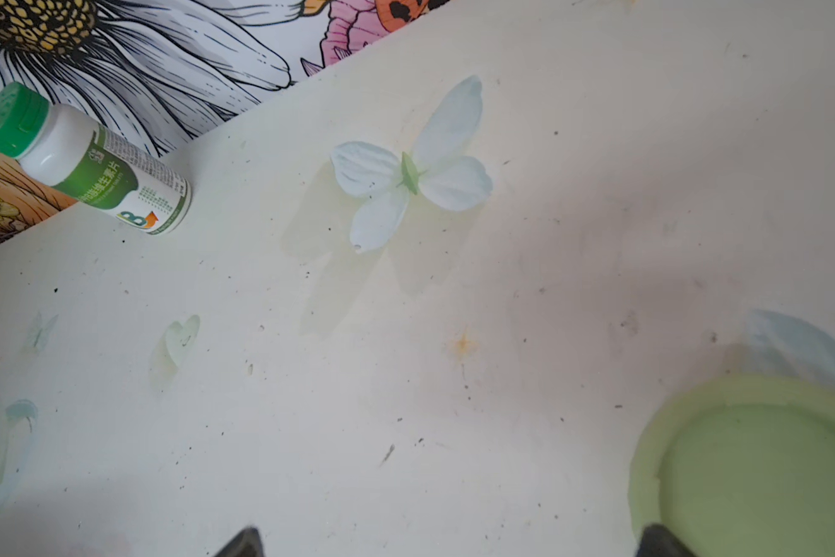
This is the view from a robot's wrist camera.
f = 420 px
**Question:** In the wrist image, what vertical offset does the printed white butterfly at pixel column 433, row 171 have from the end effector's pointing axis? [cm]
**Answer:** Target offset 4.3 centimetres up.

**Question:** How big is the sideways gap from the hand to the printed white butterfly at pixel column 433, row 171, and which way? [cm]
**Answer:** 1.2 centimetres to the left to line up with the printed white butterfly at pixel column 433, row 171.

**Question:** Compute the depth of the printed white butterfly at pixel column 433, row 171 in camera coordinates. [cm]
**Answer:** Close to 24.0 centimetres.

